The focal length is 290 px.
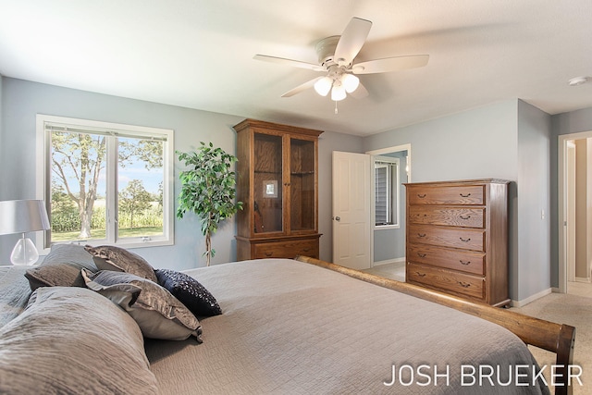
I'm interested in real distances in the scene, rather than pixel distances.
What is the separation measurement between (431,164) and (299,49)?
2899 millimetres

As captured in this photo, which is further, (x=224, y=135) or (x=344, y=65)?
(x=224, y=135)

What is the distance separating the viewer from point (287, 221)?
12.9ft

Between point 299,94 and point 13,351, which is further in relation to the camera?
point 299,94

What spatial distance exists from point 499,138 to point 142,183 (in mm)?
4353

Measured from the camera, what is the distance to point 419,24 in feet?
6.23

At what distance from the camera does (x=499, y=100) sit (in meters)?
3.38

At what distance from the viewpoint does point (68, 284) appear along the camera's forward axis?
1076 millimetres

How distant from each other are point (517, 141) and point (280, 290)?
3.38 metres

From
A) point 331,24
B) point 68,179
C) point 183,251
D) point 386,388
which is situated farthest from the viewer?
point 183,251

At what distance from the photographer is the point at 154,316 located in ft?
3.30

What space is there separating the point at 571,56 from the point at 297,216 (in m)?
3.15

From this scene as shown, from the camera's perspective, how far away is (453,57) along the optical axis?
2.35 m

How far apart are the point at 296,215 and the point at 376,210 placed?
2542mm

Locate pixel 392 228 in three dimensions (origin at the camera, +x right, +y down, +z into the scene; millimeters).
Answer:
(1962, 638, 5801)

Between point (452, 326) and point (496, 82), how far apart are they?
108 inches

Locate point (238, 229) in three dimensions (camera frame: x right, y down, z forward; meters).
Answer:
(-0.80, 0.45, 3.95)

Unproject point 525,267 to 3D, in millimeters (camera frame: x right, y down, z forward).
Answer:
(2783, 851, 3461)

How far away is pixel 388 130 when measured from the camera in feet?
16.0

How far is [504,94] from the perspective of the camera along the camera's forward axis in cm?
319

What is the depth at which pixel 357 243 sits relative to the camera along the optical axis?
504cm

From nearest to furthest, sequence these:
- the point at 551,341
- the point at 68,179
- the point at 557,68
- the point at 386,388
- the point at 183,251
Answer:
1. the point at 386,388
2. the point at 551,341
3. the point at 557,68
4. the point at 68,179
5. the point at 183,251
